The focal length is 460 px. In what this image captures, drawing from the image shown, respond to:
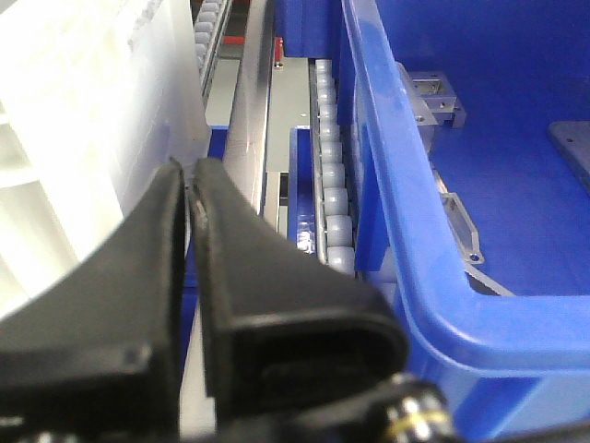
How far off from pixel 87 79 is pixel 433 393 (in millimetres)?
178

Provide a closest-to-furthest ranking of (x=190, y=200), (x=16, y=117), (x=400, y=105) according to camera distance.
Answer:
(x=190, y=200) < (x=16, y=117) < (x=400, y=105)

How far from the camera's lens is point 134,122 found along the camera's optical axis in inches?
9.57

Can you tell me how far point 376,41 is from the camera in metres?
0.246

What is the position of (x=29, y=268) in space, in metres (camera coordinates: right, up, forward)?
(-0.102, -0.024, 0.178)

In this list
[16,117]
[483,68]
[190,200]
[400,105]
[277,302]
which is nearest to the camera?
[277,302]

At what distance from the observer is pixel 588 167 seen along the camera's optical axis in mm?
394

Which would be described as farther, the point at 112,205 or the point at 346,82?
the point at 346,82

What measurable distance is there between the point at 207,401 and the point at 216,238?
0.694 feet

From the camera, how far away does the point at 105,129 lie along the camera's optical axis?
0.206 m

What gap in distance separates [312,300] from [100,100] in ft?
0.562

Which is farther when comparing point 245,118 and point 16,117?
point 245,118

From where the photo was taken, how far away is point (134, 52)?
236 mm

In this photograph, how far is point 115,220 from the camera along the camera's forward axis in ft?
0.698

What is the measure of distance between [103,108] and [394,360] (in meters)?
0.182

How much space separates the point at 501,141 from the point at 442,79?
8.8 cm

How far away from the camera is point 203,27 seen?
0.604 metres

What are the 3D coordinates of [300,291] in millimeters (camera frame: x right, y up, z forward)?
(1, -12, 65)

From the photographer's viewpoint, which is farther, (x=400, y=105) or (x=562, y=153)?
(x=562, y=153)

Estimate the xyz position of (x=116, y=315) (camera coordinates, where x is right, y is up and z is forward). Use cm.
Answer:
(-2.4, -1.5, 6.2)

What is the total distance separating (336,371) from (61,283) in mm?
44

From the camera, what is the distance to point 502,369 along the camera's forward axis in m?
0.130

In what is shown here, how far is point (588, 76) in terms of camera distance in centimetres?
51.6
